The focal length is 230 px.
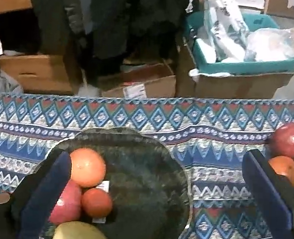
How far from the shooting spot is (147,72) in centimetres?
83.1

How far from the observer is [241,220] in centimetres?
29.9

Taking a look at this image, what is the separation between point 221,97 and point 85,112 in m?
0.42

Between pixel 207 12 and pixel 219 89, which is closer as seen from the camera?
pixel 207 12

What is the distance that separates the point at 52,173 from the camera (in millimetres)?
96

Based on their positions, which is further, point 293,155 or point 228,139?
point 228,139

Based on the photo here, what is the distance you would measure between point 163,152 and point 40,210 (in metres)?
0.27

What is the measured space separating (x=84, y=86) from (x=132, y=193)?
28.82 inches

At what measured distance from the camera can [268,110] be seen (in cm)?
42.1

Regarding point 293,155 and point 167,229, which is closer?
point 167,229

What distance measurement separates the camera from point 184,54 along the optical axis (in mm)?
695

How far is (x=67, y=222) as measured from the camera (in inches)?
10.58

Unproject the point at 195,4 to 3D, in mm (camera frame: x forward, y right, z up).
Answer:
(677, 164, 383)

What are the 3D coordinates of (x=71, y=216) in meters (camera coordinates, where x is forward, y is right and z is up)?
(0.281, -0.104, -0.137)

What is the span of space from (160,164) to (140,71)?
56.3 centimetres

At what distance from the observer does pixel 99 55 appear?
2.017 feet

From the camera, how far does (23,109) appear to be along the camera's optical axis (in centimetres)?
43.1
